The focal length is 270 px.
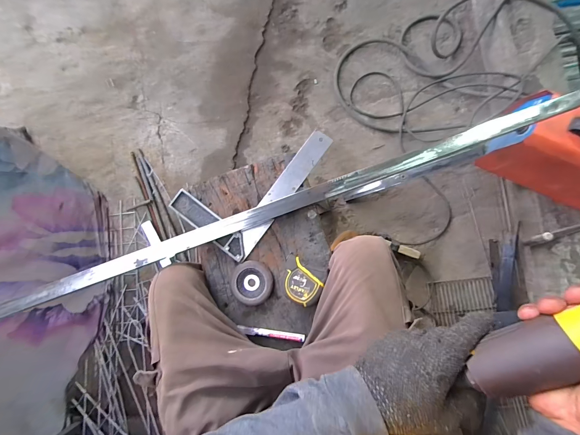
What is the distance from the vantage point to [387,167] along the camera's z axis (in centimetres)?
51.2

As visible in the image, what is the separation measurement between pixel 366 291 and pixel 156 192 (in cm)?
87.0

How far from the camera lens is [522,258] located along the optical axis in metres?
0.832

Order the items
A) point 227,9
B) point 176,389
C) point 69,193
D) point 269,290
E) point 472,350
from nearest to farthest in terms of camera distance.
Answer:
point 472,350 < point 176,389 < point 269,290 < point 69,193 < point 227,9

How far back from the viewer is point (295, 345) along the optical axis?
50.0cm

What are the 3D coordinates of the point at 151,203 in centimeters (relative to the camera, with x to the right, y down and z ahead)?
(-50.4, -4.9, 98.8)

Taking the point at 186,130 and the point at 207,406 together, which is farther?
the point at 186,130

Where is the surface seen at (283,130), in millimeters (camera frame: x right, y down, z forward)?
(-22, -311, 970)

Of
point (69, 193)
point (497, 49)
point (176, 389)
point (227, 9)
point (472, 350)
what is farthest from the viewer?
point (227, 9)

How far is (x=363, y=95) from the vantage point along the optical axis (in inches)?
37.42

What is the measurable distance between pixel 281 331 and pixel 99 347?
79.9 centimetres

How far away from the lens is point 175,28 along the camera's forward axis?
3.495 feet

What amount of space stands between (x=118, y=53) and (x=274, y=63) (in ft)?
2.121

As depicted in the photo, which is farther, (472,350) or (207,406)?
(207,406)

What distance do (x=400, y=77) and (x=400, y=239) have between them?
0.562 meters

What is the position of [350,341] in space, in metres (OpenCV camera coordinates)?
(0.085, 0.176, 0.386)

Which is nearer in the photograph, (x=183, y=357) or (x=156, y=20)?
(x=183, y=357)

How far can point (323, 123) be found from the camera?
3.114 feet

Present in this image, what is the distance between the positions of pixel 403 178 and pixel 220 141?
634 mm

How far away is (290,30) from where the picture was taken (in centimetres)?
100.8

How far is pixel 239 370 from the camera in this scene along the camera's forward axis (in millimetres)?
411

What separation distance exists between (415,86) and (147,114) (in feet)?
3.224

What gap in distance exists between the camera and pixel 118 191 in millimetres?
1022
